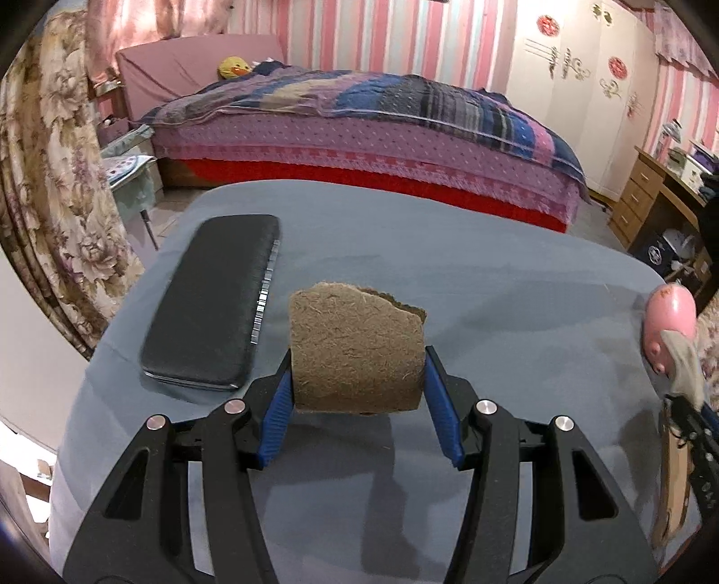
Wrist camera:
In reality, the brown fibre scrap at (358, 343) is 52 mm wide.
The z-distance from the camera to the brown fibre scrap at (358, 343) is 102 mm.
